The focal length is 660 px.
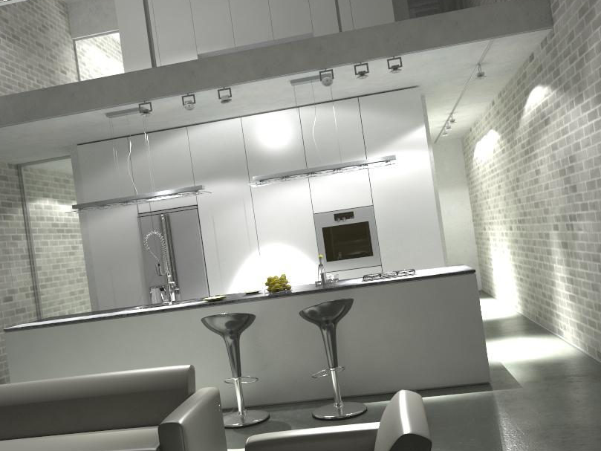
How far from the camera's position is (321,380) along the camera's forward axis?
5790mm

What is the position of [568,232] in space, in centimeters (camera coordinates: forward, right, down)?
(635, 255, 7)

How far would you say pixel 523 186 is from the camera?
317 inches

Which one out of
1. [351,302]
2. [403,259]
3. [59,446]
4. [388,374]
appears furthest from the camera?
[403,259]

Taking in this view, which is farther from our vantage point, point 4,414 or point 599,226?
point 599,226

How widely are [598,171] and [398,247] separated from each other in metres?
2.71

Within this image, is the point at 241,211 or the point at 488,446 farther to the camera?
the point at 241,211

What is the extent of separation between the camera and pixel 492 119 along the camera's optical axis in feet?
31.2

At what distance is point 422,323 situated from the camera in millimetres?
5687

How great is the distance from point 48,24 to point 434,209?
6.93m

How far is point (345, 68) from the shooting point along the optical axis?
637cm

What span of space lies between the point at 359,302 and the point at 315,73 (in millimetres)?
2252

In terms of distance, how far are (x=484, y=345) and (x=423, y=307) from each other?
0.60m

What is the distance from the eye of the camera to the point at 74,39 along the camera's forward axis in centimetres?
1128

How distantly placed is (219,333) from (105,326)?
133 centimetres

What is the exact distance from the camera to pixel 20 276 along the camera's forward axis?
858 cm

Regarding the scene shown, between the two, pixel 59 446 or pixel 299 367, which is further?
pixel 299 367

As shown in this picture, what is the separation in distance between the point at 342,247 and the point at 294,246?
0.57 metres

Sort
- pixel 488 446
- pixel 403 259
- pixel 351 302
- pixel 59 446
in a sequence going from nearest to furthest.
1. pixel 59 446
2. pixel 488 446
3. pixel 351 302
4. pixel 403 259

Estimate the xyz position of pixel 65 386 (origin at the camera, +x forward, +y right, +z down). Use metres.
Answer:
(4.35, -1.57, 1.08)

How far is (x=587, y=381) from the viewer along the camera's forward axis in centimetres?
530

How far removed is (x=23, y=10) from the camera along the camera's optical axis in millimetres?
9699

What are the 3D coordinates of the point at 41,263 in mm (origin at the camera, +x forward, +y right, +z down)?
(8848, -3528, 516)
